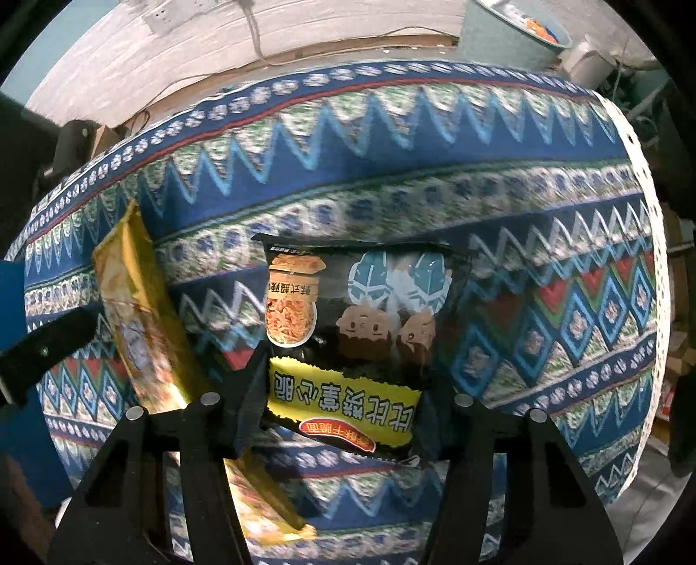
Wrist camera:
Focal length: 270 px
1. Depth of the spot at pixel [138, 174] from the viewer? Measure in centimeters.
12.7 centimeters
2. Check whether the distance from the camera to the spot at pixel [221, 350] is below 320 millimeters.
yes
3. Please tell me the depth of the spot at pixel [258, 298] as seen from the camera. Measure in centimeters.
13.6 centimeters
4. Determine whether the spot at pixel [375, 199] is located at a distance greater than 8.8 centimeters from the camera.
yes
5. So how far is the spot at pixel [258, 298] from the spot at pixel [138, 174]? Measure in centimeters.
11.6 centimeters
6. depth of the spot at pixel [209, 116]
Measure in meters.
0.120 meters
